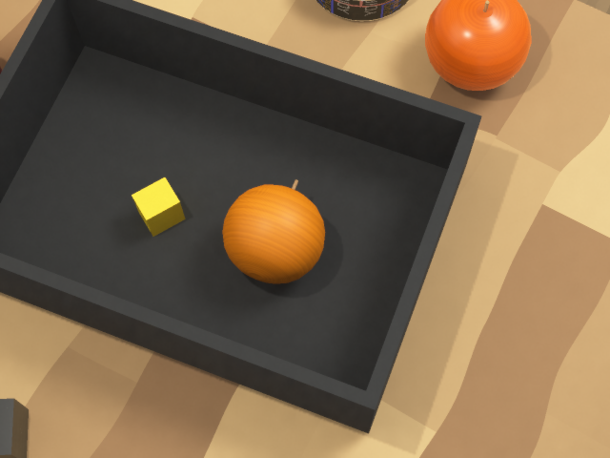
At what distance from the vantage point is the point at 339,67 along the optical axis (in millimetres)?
746

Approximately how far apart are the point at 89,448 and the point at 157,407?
0.162 ft

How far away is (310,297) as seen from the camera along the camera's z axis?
0.679 metres

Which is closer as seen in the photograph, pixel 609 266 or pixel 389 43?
pixel 609 266

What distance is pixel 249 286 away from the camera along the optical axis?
68.2 cm

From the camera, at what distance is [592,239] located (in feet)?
2.280

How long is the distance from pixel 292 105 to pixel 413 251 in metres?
0.132

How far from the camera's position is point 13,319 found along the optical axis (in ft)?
2.228

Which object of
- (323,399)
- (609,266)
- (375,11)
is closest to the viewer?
(323,399)

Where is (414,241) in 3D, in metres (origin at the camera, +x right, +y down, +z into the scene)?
(0.074, 0.009, 0.692)

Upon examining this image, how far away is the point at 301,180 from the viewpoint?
0.710 metres

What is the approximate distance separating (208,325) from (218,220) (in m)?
0.075

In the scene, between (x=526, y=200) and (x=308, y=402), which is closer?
(x=308, y=402)

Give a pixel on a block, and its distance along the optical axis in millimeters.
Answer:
(158, 206), 671 millimeters

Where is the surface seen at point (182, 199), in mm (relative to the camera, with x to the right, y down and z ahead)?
(-85, -20, 706)

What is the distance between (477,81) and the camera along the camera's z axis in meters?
0.699

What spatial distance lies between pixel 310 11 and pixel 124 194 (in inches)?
7.76

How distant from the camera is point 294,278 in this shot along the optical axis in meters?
0.651
